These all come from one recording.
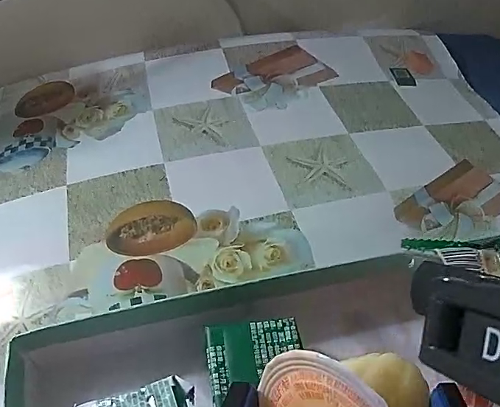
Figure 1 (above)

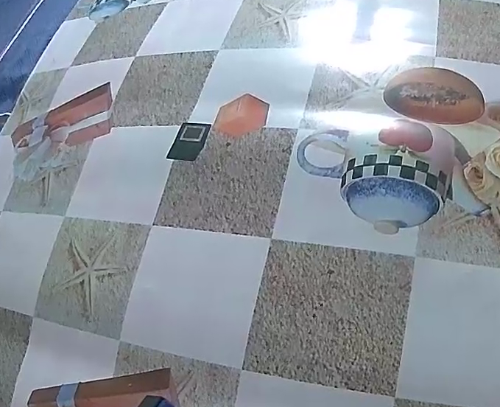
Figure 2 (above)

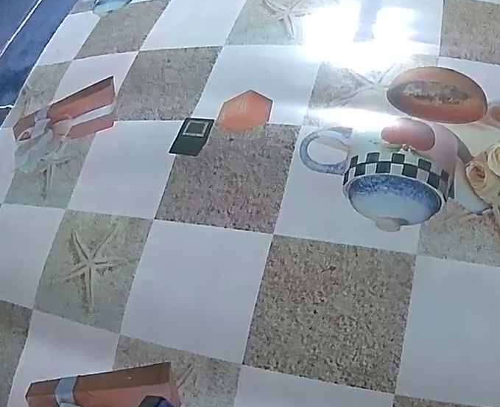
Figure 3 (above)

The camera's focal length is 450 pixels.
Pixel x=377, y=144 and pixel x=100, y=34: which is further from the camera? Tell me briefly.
Between pixel x=377, y=144 and pixel x=100, y=34, the one lying at greater depth is pixel x=100, y=34.
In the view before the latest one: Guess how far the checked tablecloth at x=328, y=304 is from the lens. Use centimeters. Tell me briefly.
The checked tablecloth at x=328, y=304 appears at a camera distance of 18.5 cm.
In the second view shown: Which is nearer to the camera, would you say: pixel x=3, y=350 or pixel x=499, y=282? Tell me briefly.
Between pixel x=3, y=350 and pixel x=499, y=282, the one that comes first in depth is pixel x=499, y=282.
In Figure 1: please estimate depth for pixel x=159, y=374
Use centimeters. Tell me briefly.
The camera is separated from pixel x=159, y=374 by 19.5 cm.
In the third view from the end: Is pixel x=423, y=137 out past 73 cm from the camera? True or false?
False
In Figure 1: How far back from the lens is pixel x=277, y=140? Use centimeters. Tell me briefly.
The range from the camera to pixel x=277, y=140 is 31.0 cm.
